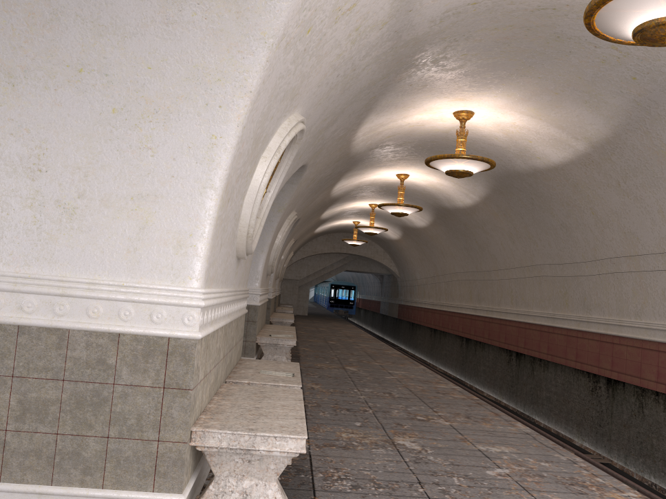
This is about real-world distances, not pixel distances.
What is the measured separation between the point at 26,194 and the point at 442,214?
45.7 feet

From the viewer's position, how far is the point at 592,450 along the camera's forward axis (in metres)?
10.0

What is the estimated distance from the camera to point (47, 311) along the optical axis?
308 cm

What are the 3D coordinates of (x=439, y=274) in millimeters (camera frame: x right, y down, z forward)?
(3606, 846, 20560)

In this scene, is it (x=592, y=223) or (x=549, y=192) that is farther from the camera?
(x=549, y=192)

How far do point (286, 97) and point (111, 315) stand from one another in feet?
5.87

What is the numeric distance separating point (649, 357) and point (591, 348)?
168cm

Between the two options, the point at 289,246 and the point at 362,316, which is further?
the point at 362,316

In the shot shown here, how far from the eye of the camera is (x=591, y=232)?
9.89m

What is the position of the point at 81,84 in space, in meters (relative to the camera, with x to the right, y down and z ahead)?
(-1.23, -0.81, 2.99)

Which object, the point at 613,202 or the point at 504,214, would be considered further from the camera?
the point at 504,214

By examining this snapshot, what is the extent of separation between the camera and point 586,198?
9.46m

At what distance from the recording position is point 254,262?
9141 mm

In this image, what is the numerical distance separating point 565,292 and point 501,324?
3.55 meters

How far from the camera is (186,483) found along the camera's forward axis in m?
3.20

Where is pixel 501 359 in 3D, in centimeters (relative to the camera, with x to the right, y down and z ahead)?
(409, 267, 1475)

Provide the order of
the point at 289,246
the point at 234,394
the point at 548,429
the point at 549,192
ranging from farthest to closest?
the point at 289,246 → the point at 548,429 → the point at 549,192 → the point at 234,394

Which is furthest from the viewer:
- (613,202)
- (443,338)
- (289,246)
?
(443,338)

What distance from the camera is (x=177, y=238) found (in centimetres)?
315

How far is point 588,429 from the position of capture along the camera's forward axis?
10330 millimetres

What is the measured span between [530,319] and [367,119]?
695cm

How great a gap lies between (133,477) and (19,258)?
1250mm

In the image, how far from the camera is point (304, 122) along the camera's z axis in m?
4.84
